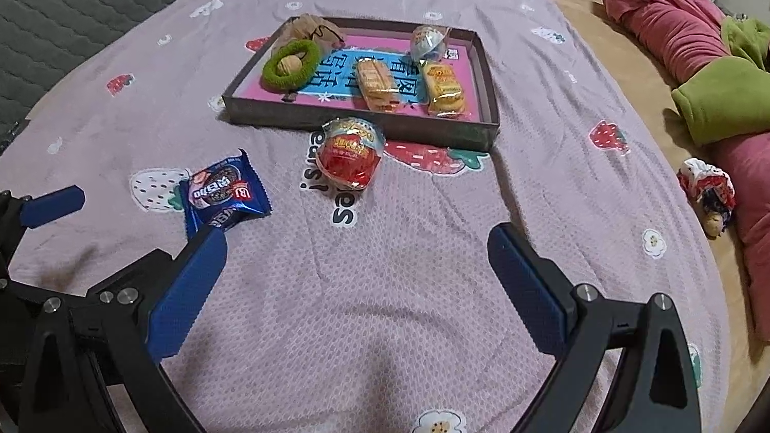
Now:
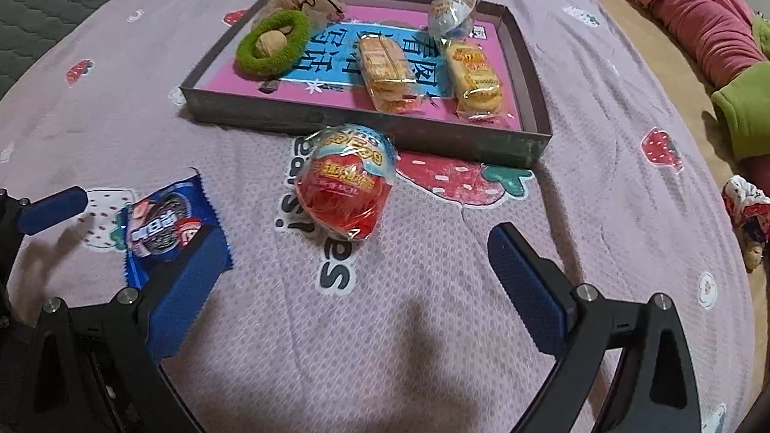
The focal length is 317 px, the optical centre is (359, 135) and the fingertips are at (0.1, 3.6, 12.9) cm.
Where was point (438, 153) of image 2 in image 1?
[415, 141]
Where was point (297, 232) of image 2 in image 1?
[316, 191]
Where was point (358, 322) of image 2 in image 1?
[360, 243]
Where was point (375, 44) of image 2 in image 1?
[369, 65]
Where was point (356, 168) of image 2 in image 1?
[357, 142]
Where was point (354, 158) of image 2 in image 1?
[355, 136]
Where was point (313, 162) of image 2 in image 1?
[328, 140]
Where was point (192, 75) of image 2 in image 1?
[230, 88]
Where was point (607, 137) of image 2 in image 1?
[555, 129]
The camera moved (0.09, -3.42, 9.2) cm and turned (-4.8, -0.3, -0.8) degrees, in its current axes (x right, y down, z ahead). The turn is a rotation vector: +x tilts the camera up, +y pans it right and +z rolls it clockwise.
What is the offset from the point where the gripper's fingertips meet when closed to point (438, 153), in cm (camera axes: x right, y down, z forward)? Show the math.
Same point in image 1: (415, 141)
Lens distortion: small
With the camera's turn undone = (415, 141) rotated by (4.8, 0.3, 0.8) degrees = (417, 115)
Disparity in y = 115 − 153 = -38 px
Pixels from centre = 115 − 135 = -20 px
Depth = (focal length × move down − pixels from centre × move ahead) ÷ disparity = (317 × (-3.42) − (-20) × 9.2) ÷ (-38) = (-1084.14 − (-184)) ÷ (-38) = -900.14 ÷ (-38) = 23.7 cm
Right of the camera ≈ 6.1 cm
Down from the camera ≈ 1.4 cm
From the fingertips = (right, down, depth) − fingertips = (6.1, 1.4, 23.7) − (0.1, 3.6, 12.9) = (6.0, -2.2, 10.8) cm
Between the fingers? no
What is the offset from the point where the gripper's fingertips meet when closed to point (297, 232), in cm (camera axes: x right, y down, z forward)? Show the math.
Same point in image 1: (316, 191)
Lens distortion: small
With the camera's turn undone = (316, 191) rotated by (4.8, 0.3, 0.8) degrees = (318, 163)
Disparity in y = 163 − 232 = -69 px
Pixels from centre = 163 − 135 = 28 px
Depth = (focal length × move down − pixels from centre × move ahead) ÷ disparity = (317 × (-3.42) − 28 × 9.2) ÷ (-69) = (-1084.14 − 257.6) ÷ (-69) = -1341.74 ÷ (-69) = 19.4 cm
Right of the camera ≈ -3.9 cm
Down from the camera ≈ 6.2 cm
From the fingertips = (right, down, depth) − fingertips = (-3.9, 6.2, 19.4) − (0.1, 3.6, 12.9) = (-4.0, 2.6, 6.5) cm
Between the fingers? no
